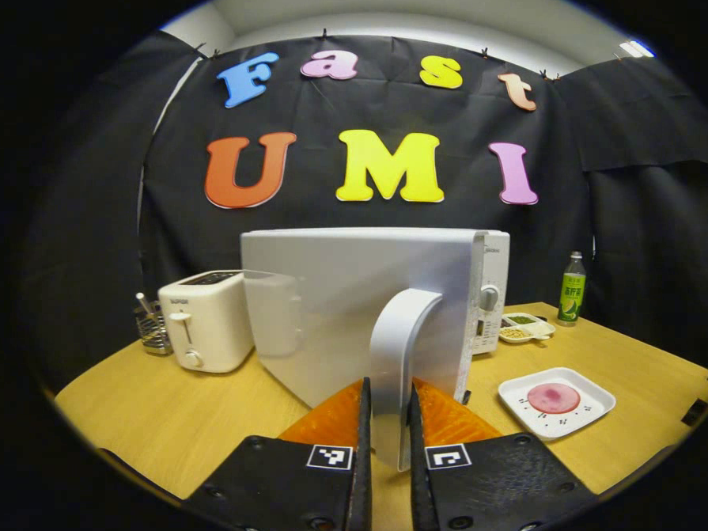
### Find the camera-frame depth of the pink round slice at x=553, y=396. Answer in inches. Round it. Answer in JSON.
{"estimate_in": 8}

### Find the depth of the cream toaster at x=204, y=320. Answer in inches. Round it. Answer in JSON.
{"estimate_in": 13}

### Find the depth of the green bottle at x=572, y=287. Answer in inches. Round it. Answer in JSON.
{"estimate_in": 17}

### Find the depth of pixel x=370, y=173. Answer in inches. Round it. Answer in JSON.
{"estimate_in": 29}

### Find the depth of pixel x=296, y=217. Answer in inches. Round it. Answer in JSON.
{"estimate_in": 29}

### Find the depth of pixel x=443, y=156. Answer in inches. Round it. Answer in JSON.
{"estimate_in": 29}

